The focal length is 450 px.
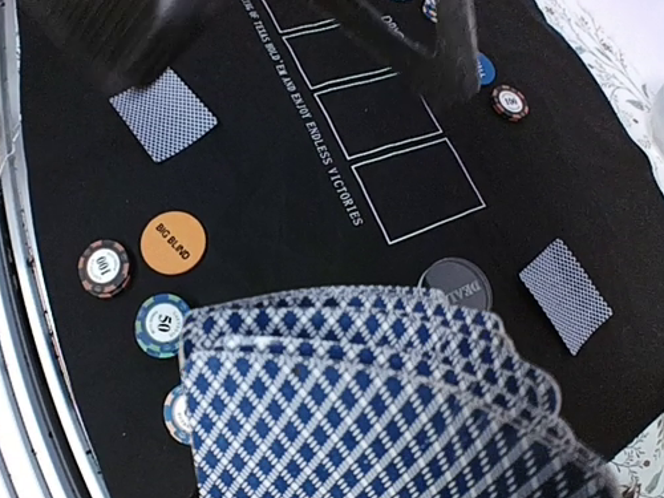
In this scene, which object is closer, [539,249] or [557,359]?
[557,359]

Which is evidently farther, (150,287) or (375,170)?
(375,170)

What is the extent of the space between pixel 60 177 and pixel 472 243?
33.8cm

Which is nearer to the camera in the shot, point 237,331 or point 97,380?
point 237,331

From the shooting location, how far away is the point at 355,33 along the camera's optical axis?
12.6 cm

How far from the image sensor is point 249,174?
13.51 inches

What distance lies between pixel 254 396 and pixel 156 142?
329 millimetres

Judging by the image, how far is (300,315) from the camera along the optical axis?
6.3 cm

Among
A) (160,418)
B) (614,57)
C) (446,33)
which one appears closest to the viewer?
(446,33)

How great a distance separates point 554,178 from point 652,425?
0.833 feet

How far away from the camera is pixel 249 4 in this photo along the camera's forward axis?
1.329ft

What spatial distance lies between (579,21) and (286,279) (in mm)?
524

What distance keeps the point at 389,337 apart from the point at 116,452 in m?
0.28

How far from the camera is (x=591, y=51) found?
1.564 feet

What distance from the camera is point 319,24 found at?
16.06 inches

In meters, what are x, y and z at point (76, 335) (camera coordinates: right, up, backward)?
(-0.182, -0.061, -0.282)

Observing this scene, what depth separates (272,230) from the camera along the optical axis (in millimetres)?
331

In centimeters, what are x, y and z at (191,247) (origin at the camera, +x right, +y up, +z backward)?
(-10.1, 0.1, -31.6)

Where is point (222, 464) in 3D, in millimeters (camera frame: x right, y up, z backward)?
(-16, -31, -59)

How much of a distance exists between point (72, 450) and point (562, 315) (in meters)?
0.40

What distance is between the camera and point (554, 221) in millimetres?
375

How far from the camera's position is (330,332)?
2.42 inches

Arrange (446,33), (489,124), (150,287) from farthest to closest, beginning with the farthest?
(489,124) > (150,287) > (446,33)
